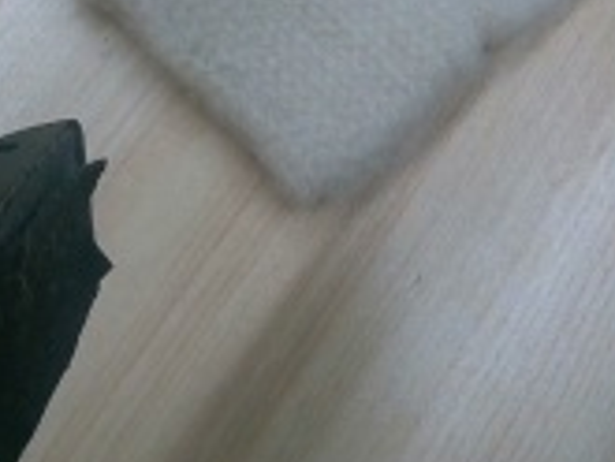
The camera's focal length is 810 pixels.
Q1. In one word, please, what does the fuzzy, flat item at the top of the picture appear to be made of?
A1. Fabric

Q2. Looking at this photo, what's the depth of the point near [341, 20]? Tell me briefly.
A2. Maybe 15.8 cm.

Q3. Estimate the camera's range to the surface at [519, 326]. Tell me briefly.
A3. It's roughly 16.9 cm from the lens.

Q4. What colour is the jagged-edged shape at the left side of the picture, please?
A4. It is a very dark, greenish black.

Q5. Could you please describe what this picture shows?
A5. A blurry close-up shows the corner of a soft, fuzzy, light grey piece of material on a pale wood-grain surface, with a dark jagged-edged shape, probably part of the gripper, at the left.

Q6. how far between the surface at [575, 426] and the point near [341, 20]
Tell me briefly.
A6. Best guess: 9.6 cm.

